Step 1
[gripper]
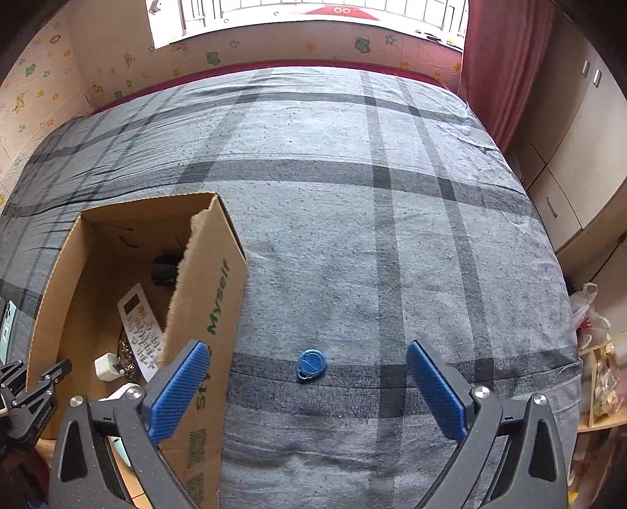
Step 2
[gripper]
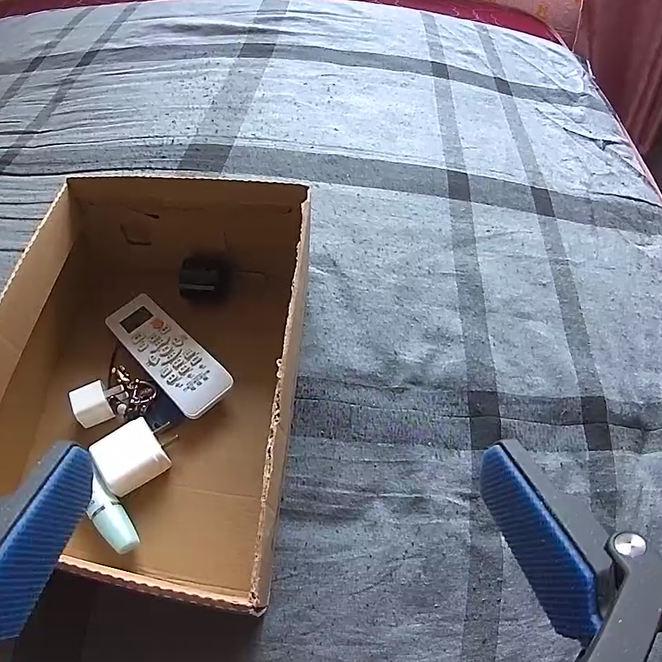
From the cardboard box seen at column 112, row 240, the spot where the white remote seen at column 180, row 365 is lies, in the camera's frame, 0.083 m to the right, 0.110 m down and 0.062 m back.
